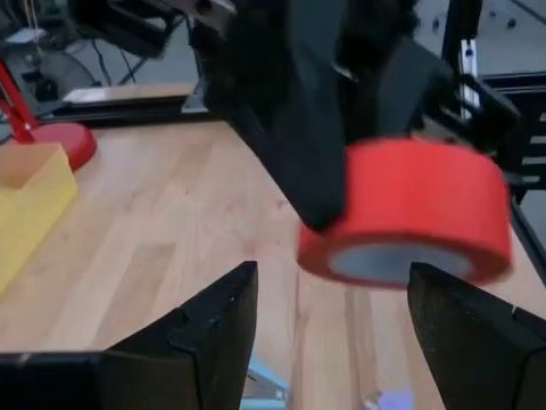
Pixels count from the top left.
depth order the roll at (402, 213) vs pixel (366, 133) - farther = Pixel (366, 133)
pixel (47, 156) z-depth = 20.1 in
real distance pixel (47, 156) to the roll at (402, 213) = 21.5 in
